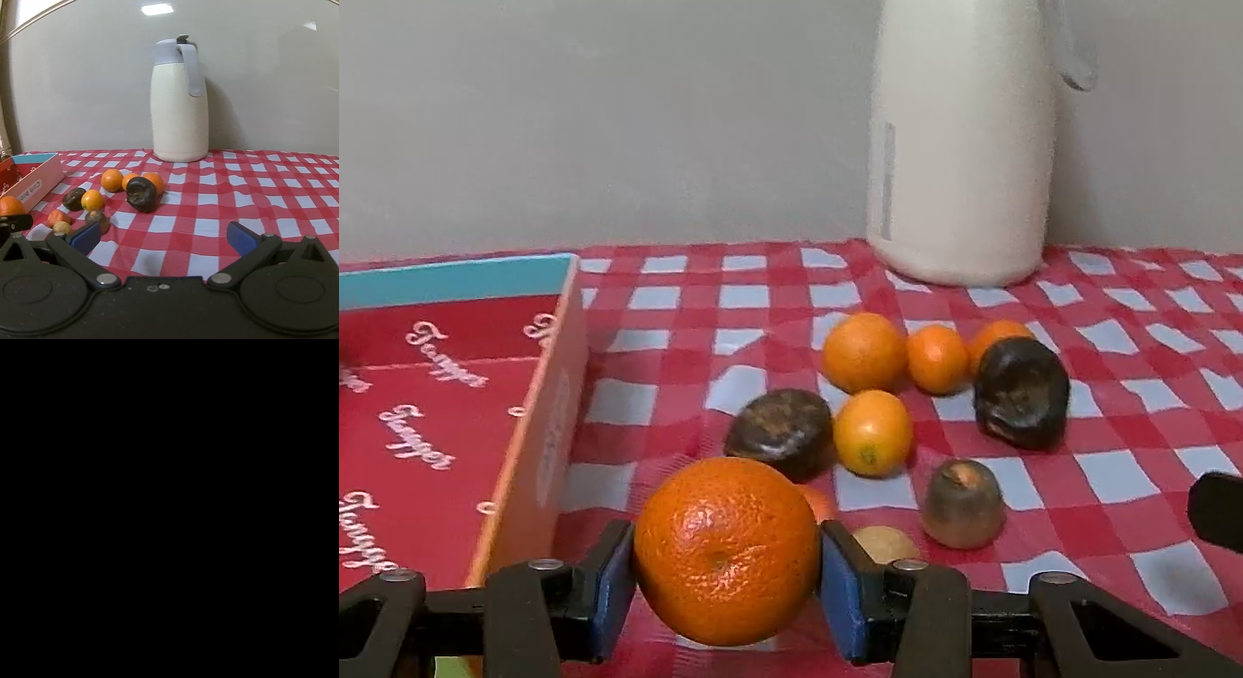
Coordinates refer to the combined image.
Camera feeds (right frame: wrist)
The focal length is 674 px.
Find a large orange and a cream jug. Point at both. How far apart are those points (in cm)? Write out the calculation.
Large orange: pixel (725, 562), depth ≈ 12.5 cm
Cream jug: pixel (967, 114), depth ≈ 36.2 cm
Offset in the image plane ≈ 23.9 cm
Depth offset = 36.2 - 12.5 = 23.7 cm
Distance = √(offset in the image plane² + depth offset²) = √(23.9² + 23.7²) = 33.7 cm
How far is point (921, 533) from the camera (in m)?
0.227
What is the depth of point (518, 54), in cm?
47.9
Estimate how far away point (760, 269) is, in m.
0.451
